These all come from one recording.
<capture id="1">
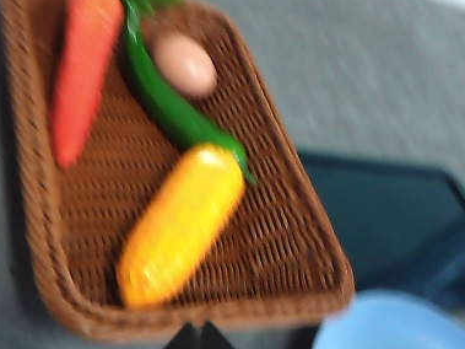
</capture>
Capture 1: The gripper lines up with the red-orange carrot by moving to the left.
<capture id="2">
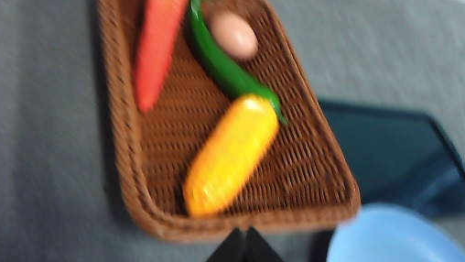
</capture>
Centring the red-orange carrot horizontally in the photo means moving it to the right.
